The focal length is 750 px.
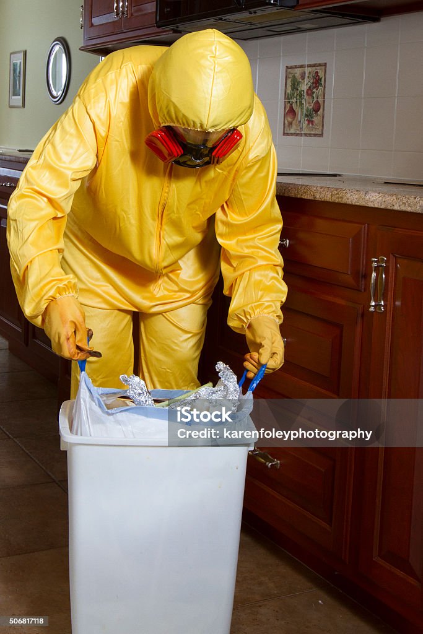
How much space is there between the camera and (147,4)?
286 cm

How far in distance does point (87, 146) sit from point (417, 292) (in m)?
0.73

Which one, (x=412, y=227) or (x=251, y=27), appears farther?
(x=251, y=27)

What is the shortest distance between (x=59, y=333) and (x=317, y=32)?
65.8 inches

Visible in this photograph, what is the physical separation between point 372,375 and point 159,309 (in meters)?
0.53

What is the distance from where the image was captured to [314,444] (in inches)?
72.8

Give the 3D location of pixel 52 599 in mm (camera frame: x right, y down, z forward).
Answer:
(-372, 663, 1772)

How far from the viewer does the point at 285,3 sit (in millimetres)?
2137

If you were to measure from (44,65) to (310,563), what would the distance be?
3878 millimetres

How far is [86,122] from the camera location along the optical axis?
1.53m

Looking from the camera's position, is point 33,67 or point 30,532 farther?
point 33,67

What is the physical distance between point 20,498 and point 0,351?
5.73ft

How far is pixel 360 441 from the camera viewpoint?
1.71 metres

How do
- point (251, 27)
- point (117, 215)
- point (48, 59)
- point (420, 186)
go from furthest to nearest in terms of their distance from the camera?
point (48, 59) → point (251, 27) → point (420, 186) → point (117, 215)

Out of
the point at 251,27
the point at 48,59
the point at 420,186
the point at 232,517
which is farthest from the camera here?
the point at 48,59

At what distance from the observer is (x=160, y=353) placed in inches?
74.0

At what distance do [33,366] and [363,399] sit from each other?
2242 mm

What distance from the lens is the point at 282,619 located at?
5.71 ft

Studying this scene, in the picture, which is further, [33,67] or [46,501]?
[33,67]

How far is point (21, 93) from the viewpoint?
521 centimetres

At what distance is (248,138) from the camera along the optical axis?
5.27 feet

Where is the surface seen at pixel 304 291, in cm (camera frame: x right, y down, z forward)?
(23, -6, 184)

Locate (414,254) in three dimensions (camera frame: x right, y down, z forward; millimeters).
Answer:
(409, -126, 1523)
